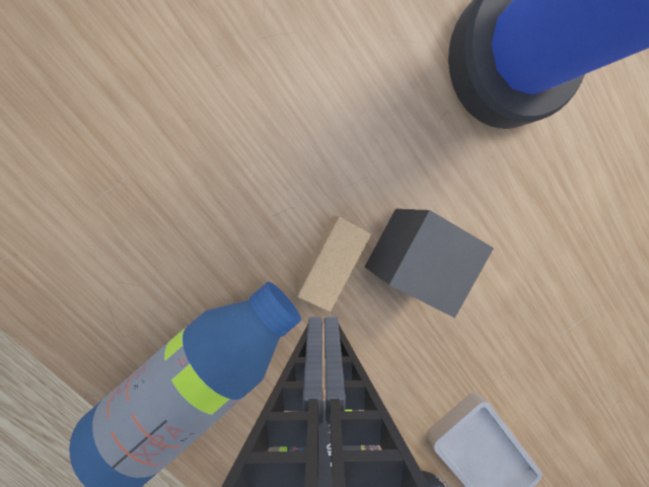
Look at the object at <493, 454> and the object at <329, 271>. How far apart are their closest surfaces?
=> 13.7 cm
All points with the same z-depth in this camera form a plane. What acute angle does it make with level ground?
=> 12 degrees
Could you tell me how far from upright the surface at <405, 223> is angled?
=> 0 degrees
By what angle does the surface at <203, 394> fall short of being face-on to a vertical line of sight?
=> 3 degrees
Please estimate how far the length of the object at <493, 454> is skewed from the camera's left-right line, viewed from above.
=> 52 degrees
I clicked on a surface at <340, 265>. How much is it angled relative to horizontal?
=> 0 degrees
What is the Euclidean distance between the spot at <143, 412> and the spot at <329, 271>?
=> 11.6 cm
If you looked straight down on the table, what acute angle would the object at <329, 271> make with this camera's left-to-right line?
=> 62 degrees
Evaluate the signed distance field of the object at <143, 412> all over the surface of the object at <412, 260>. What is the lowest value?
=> 5.2 cm
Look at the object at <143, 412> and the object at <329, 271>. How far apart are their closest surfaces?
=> 0.6 cm
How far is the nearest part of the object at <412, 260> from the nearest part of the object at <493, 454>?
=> 9.7 cm
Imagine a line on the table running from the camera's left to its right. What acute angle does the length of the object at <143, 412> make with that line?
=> 40 degrees
